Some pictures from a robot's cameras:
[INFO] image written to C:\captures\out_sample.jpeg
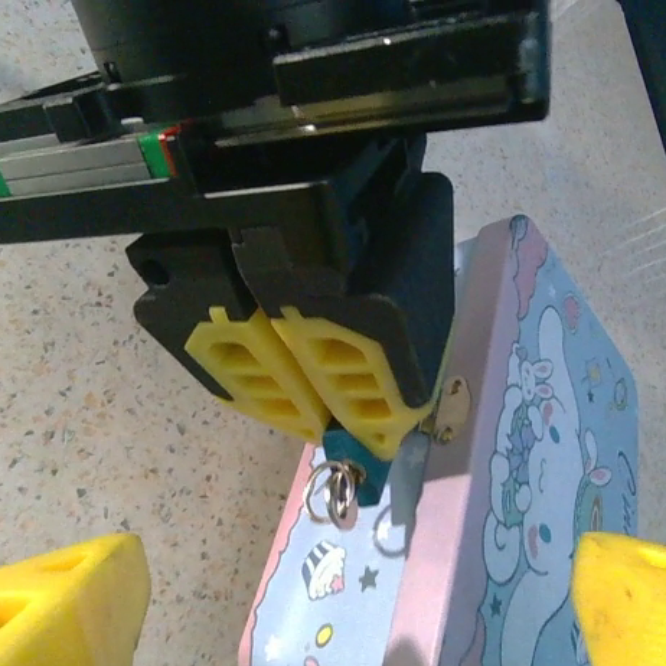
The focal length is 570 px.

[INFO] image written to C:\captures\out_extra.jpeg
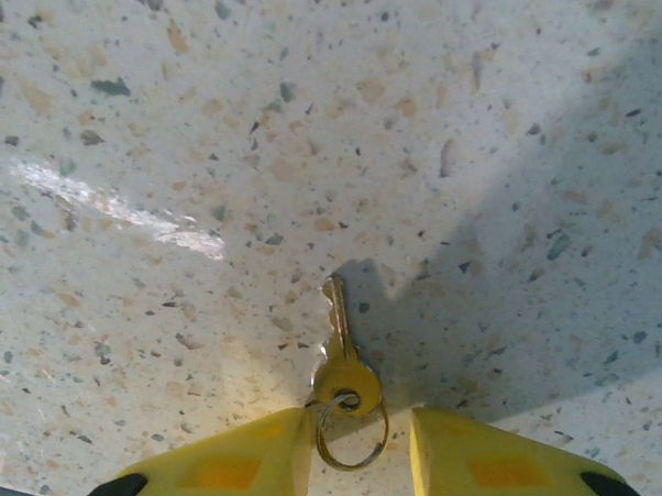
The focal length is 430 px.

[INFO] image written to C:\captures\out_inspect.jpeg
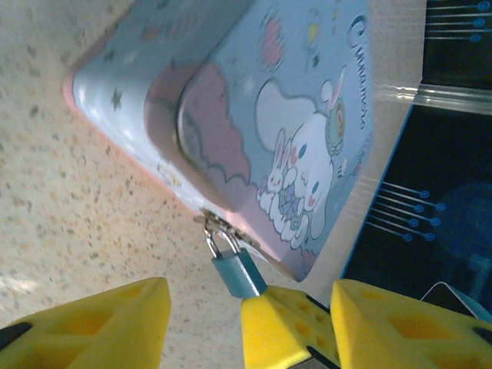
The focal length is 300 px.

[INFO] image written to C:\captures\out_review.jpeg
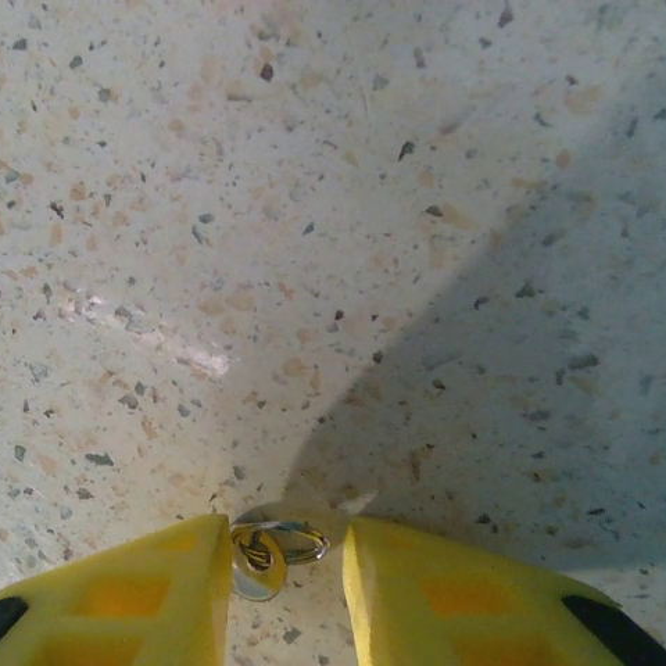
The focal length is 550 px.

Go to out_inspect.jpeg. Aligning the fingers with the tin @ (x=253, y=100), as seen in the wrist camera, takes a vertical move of 52 mm up.
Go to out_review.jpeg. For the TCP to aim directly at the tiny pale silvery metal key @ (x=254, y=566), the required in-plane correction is 6 mm to the left and 5 mm down.
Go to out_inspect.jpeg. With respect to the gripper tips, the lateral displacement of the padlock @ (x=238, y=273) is 6 mm to the left.
